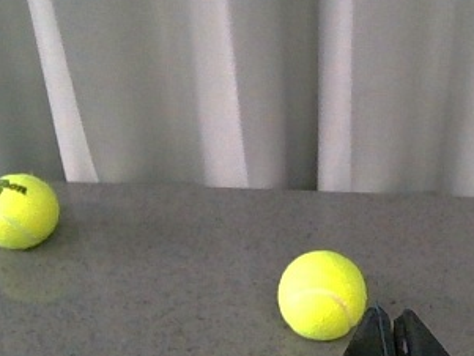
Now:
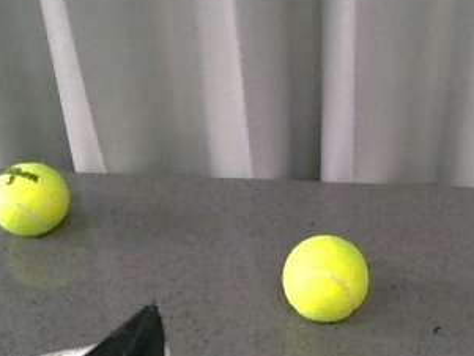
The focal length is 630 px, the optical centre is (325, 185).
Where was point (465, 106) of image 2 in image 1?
[465, 114]
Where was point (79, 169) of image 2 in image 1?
[70, 178]
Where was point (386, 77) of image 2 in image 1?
[384, 85]
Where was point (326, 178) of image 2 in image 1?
[323, 188]
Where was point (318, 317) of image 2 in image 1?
[315, 335]
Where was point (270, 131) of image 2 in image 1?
[265, 140]
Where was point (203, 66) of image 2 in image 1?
[197, 74]
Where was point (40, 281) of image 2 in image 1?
[28, 296]
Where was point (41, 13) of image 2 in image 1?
[30, 19]
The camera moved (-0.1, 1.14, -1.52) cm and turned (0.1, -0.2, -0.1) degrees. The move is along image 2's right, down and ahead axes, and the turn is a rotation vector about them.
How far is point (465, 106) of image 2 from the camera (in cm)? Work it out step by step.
In image 1: (465, 114)
Lens distortion: small
With the camera's turn undone = (465, 114) rotated by (-0.1, 0.2, 0.1) degrees = (467, 115)
Disparity in y = 115 − 106 = 9 px, too small to triangulate
Depth by eye ≈ 67.2 cm
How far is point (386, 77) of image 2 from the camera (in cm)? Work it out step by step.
In image 1: (384, 85)
Lens distortion: small
With the camera's turn undone = (384, 85) rotated by (-0.1, 0.2, 0.1) degrees = (386, 86)
Disparity in y = 86 − 77 = 9 px, too small to triangulate
Depth by eye ≈ 64.5 cm
